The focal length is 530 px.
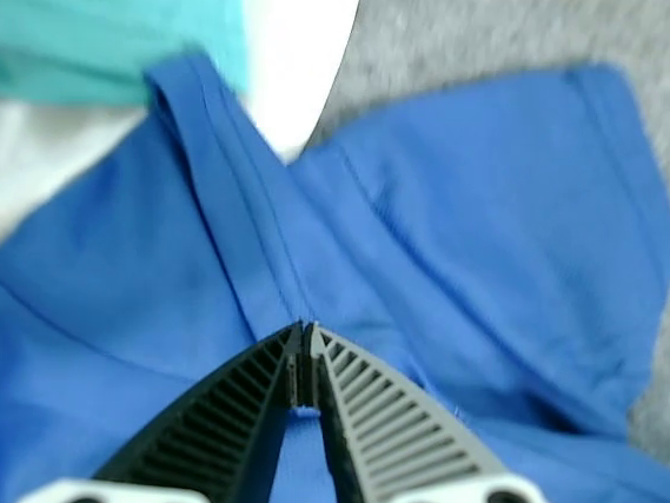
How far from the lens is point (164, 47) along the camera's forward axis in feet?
0.46

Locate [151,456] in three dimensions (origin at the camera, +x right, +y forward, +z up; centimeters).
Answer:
(-2.8, 8.2, -3.2)

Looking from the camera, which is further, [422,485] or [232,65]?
[232,65]

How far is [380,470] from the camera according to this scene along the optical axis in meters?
0.08

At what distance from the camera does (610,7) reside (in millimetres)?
195

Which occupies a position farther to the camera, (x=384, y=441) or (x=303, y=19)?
(x=303, y=19)

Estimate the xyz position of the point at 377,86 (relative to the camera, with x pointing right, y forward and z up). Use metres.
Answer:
(0.014, 0.175, 0.054)

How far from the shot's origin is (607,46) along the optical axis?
0.20 m

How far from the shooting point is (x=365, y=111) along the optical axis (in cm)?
17.3

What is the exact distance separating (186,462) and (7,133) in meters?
0.11

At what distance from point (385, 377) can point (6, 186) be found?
0.11 m

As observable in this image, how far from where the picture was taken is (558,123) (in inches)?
7.21

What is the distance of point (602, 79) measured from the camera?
18.6 centimetres

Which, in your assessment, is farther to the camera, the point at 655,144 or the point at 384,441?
the point at 655,144

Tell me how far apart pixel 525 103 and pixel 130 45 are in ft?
0.41

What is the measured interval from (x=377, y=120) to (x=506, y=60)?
55mm

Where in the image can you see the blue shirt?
[450,237]

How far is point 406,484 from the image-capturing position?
3.11 inches
